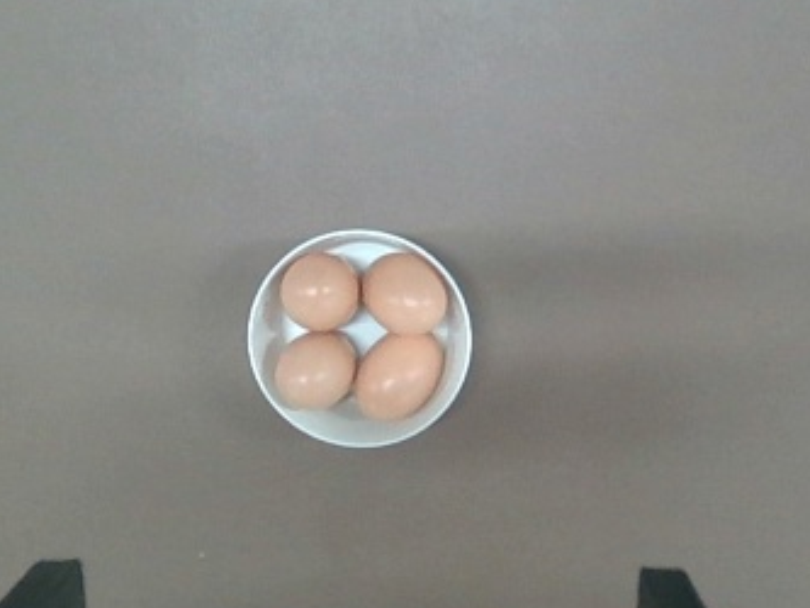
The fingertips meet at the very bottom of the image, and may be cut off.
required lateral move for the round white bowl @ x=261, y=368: Left
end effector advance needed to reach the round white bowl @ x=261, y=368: 0.339 meters
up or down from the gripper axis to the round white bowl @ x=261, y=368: Down
